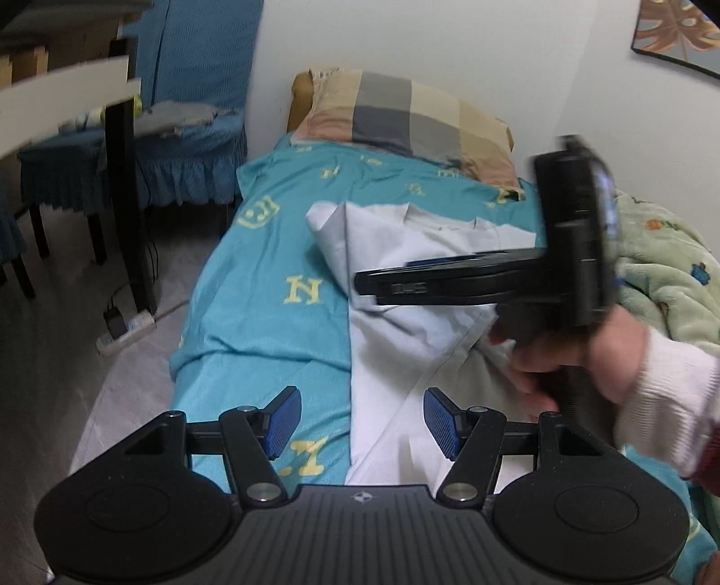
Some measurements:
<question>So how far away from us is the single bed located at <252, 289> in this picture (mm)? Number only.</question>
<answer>367</answer>
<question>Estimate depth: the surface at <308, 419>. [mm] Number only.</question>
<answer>254</answer>
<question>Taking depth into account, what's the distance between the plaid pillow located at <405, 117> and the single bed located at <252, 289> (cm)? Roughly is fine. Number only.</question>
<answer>85</answer>
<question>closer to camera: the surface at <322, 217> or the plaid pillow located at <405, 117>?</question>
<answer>surface at <322, 217></answer>
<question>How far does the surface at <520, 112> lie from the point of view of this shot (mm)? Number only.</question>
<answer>1179</answer>
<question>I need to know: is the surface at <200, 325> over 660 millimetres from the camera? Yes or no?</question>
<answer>No.</answer>
